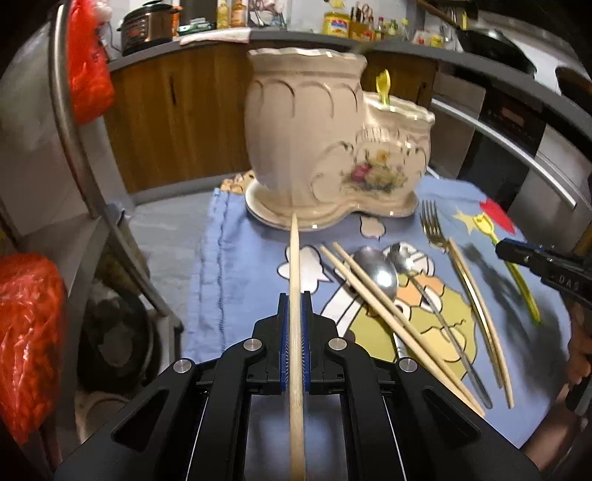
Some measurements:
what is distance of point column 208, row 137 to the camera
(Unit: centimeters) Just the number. 89.6
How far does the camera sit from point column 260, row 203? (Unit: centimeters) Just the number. 19.8
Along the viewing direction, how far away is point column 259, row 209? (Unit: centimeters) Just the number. 19.2
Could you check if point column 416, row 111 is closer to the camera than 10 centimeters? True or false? False
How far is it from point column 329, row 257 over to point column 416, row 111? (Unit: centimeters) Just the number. 16.9
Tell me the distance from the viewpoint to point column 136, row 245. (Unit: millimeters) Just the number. 648
